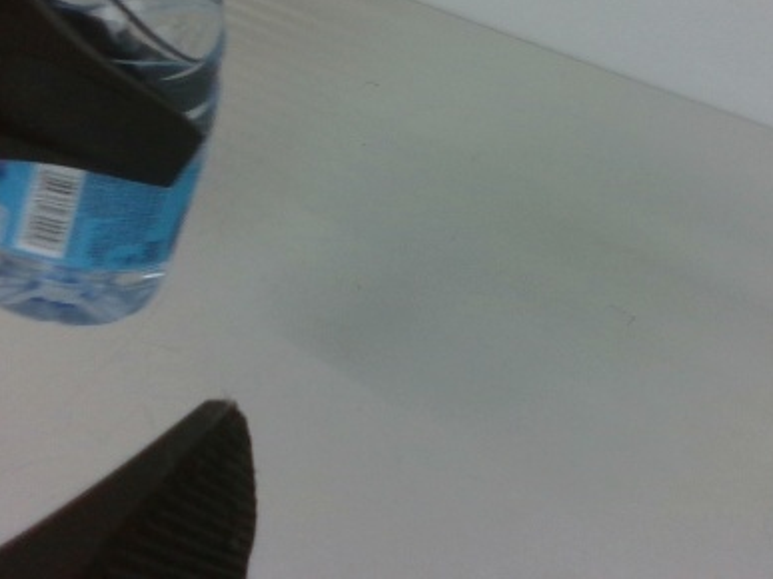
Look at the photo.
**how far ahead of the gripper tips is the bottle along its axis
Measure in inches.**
approx. 5.4 inches

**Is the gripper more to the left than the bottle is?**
no

